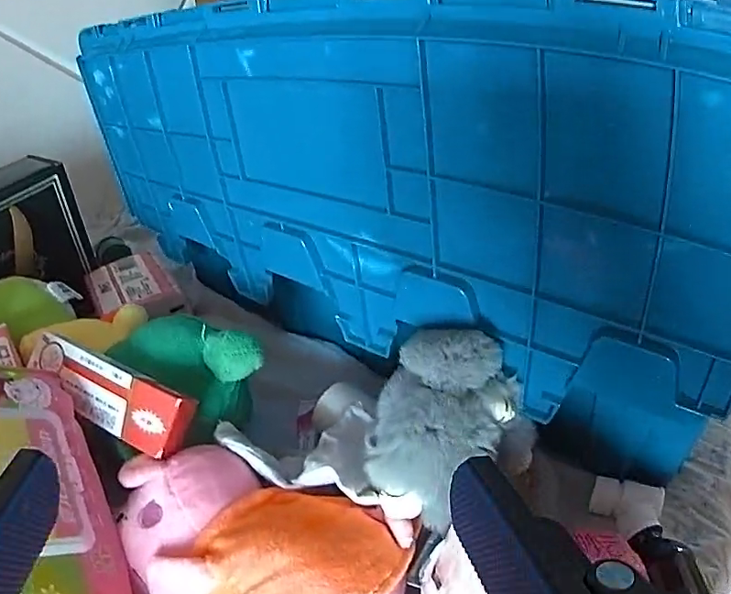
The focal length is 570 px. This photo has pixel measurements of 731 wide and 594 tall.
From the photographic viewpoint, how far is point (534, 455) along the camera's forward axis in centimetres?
33.0

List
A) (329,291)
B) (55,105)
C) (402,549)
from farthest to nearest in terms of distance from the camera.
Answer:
(55,105)
(329,291)
(402,549)

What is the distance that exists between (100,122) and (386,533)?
1.431ft

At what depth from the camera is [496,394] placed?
11.79 inches

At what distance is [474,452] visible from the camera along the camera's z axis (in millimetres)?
281

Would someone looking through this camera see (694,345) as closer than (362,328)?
Yes

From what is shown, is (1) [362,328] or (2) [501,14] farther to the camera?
(1) [362,328]

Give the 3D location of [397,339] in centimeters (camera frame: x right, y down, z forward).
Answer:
(2.1, 2.7, 36.1)

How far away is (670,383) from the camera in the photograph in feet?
0.814

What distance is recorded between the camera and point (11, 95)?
642 mm

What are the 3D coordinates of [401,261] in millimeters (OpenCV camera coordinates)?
(21, -20, 324)

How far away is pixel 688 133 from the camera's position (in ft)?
0.615

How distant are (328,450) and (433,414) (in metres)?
0.065

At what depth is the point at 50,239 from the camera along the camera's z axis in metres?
0.514

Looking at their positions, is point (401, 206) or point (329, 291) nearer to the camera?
point (401, 206)

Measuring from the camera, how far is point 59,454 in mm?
280

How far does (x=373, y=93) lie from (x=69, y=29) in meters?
0.678

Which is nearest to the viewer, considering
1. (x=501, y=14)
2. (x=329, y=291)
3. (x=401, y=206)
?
(x=501, y=14)

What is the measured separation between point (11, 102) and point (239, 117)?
531 mm

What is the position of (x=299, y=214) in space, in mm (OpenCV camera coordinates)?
(-42, -53, 358)

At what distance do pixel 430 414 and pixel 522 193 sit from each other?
11.5cm

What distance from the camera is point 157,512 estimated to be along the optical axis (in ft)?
0.937

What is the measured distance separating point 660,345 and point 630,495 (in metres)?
0.138
